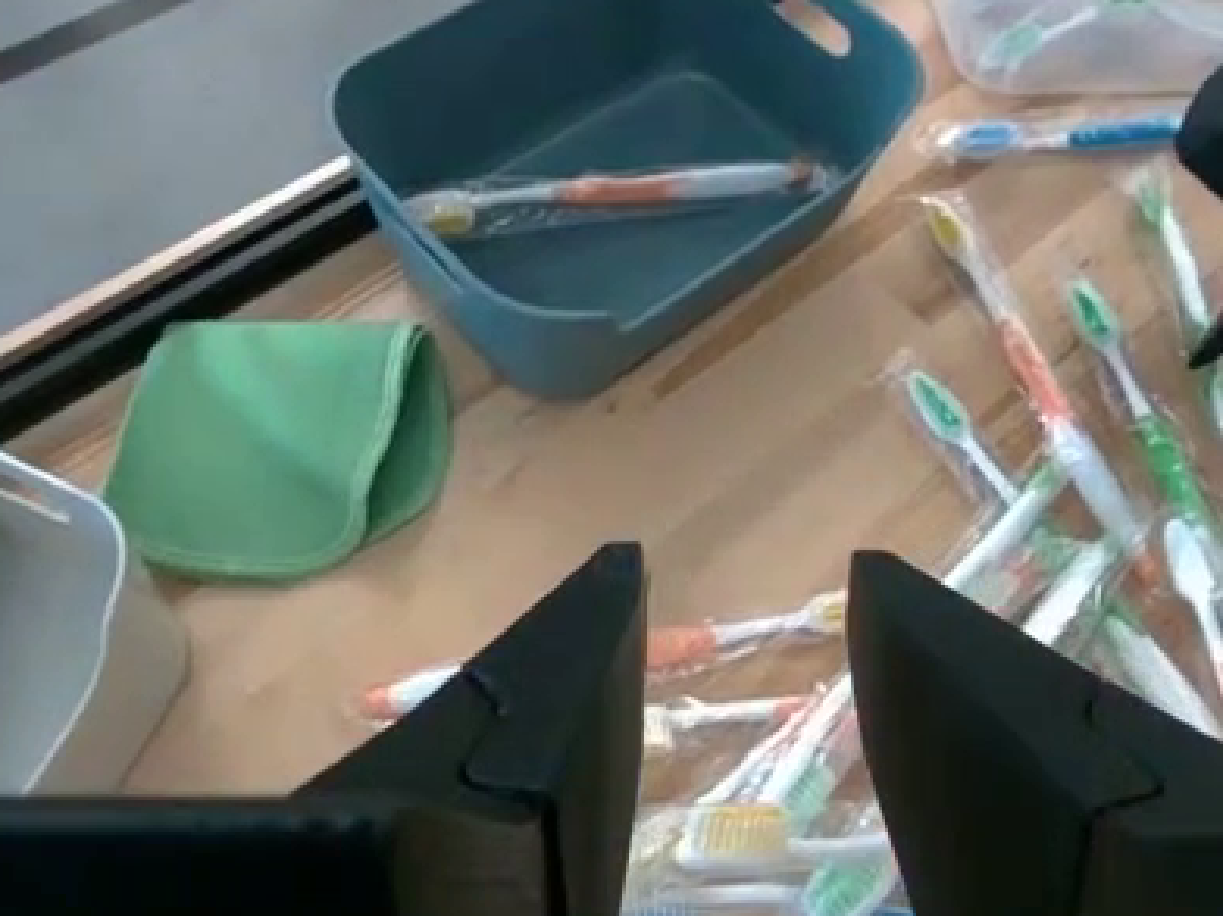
Which way the green cloth at (289, 414) moves to reach the white plastic bin at (60, 648), left or right in the image: left.
The vertical direction in the picture that takes the green cloth at (289, 414) to the white plastic bin at (60, 648) is down.
